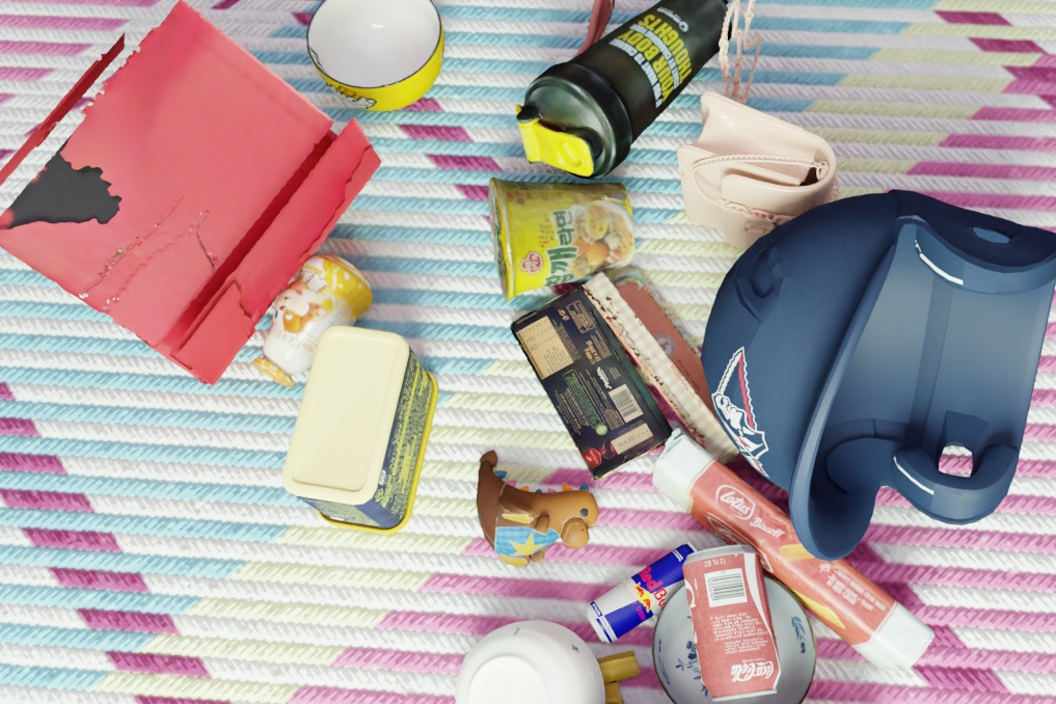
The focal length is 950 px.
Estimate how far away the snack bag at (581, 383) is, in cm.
77.0
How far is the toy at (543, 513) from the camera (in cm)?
73.4
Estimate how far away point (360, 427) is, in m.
0.678
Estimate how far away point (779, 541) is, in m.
0.671
